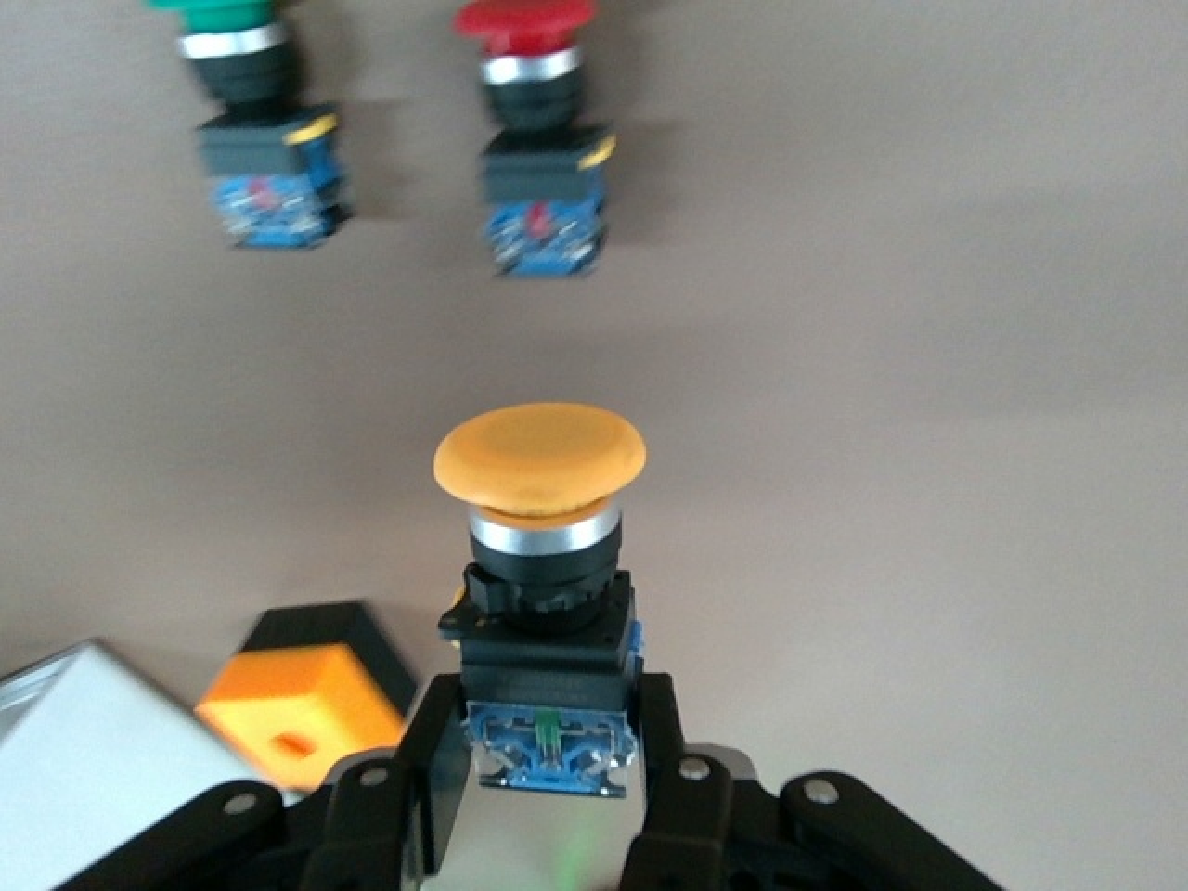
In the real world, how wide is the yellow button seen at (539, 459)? ~39 mm
